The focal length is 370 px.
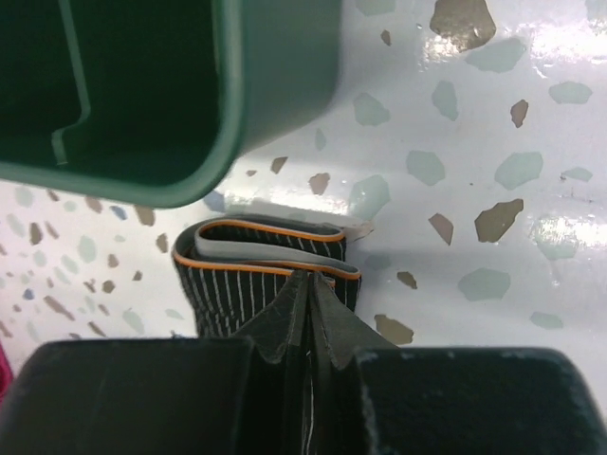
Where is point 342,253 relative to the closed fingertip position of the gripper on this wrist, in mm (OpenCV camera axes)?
(15, -9, 11)

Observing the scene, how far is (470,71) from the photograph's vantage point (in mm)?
125

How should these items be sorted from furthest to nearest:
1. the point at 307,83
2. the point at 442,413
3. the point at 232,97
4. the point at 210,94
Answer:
the point at 210,94
the point at 307,83
the point at 232,97
the point at 442,413

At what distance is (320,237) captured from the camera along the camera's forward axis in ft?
0.517

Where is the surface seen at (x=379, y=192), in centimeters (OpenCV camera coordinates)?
(2.8, -1.7, 15.3)

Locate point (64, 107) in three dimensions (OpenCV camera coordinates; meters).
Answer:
(-0.103, -0.052, 0.154)

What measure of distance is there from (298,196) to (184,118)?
0.057 m

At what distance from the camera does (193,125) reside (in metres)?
0.141

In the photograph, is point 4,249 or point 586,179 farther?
point 4,249

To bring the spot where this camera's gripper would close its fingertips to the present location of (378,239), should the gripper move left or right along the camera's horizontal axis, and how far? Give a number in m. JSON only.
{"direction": "right", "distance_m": 0.030}

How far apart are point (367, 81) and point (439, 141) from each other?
3.5cm

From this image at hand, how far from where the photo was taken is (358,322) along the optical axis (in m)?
0.091

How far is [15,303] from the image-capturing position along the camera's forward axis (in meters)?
0.302

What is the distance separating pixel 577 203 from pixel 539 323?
0.165ft

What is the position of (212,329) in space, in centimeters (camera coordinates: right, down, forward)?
(-4.6, 4.5, 17.4)

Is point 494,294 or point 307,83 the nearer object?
point 307,83

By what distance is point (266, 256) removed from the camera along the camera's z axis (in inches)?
6.27

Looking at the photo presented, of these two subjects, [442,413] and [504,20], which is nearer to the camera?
[442,413]

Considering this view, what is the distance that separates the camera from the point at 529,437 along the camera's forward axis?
29 millimetres

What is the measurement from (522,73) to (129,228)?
8.14 inches

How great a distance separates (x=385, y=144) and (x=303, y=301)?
73mm

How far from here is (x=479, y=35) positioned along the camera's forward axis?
12.1 centimetres

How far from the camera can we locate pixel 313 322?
3.72 inches

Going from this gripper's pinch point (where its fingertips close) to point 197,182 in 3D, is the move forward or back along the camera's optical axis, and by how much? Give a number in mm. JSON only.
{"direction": "back", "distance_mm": 69}

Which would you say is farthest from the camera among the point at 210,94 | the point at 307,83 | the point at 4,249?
the point at 4,249

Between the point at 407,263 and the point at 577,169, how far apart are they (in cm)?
6.9

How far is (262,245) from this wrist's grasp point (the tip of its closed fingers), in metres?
0.026
